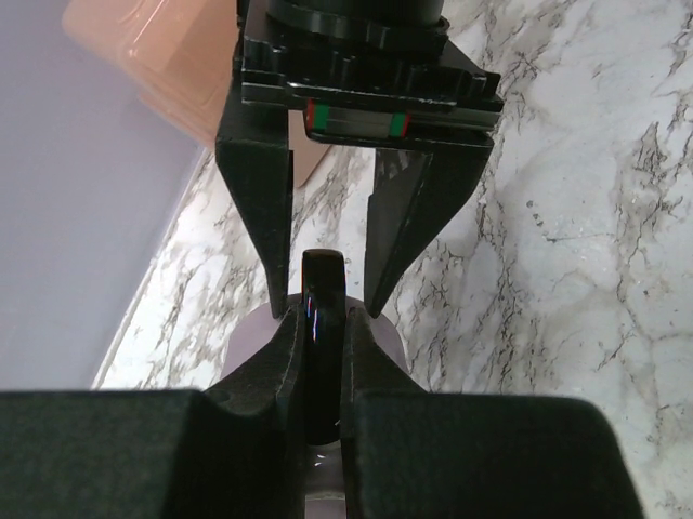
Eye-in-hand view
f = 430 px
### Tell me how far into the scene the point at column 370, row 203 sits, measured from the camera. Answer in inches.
Approximately 7.2in.

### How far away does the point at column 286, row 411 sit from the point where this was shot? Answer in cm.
Approximately 6.7cm.

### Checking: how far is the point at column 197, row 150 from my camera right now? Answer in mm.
Approximately 588mm.

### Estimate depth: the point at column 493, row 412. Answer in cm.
Approximately 3.3cm.

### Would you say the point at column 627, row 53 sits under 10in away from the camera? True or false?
False.

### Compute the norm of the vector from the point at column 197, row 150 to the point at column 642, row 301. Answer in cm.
Approximately 54.3cm.

